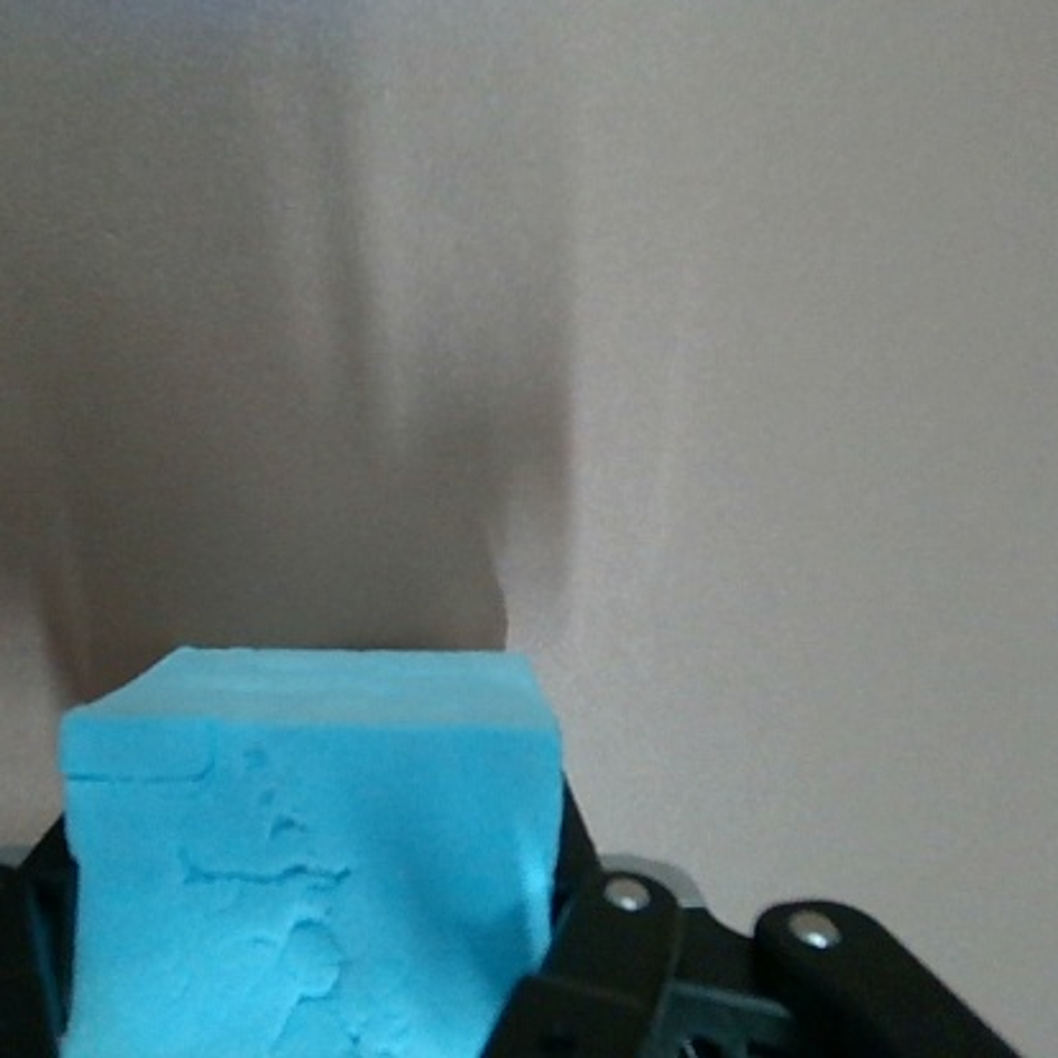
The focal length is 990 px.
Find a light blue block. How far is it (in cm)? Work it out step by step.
Position in the image: (318, 829)
Edges: (75, 853), (555, 853)
Apparent size = 555 - 75 = 480 px
Physical size ≈ 5.8 cm
Distance from the camera = focal length · physical size / apparent size = 990 · 5.8 / 480 = 12.0 cm
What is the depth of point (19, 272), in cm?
15.5
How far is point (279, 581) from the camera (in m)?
0.172
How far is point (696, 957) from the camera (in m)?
0.110
